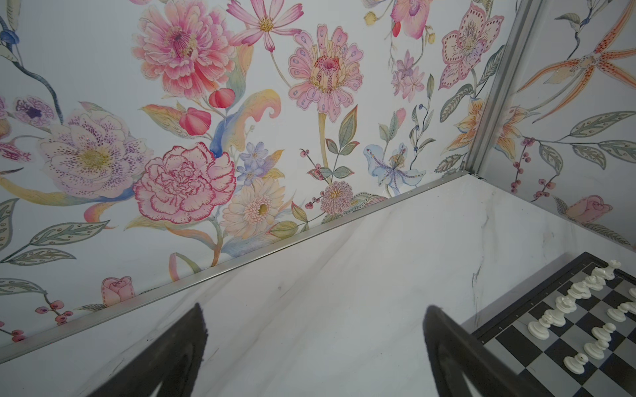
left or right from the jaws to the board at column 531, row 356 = right
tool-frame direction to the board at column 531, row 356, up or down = down
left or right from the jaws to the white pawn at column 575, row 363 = right
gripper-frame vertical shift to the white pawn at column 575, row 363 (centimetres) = down 20
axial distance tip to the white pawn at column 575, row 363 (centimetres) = 8
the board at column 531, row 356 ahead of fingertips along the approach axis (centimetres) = 10
